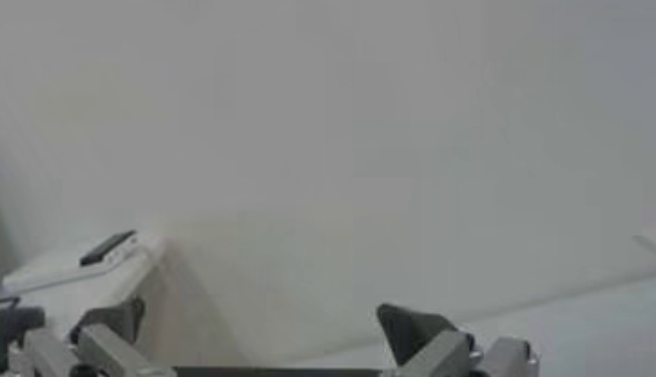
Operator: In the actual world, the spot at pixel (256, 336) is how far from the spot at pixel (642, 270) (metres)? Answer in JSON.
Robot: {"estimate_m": 0.445}
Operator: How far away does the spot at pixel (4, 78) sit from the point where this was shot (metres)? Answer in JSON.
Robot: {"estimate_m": 0.701}
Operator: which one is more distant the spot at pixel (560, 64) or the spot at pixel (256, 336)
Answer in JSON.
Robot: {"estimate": "spot at pixel (256, 336)"}
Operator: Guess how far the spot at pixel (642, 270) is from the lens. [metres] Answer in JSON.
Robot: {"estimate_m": 0.706}
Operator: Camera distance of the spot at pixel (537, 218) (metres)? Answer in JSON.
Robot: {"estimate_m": 0.699}
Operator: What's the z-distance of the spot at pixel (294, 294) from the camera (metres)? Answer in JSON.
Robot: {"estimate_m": 0.742}
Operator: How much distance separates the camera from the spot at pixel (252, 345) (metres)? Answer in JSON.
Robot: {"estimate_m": 0.764}
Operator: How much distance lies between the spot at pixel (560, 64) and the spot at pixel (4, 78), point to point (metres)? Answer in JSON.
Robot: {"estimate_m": 0.651}
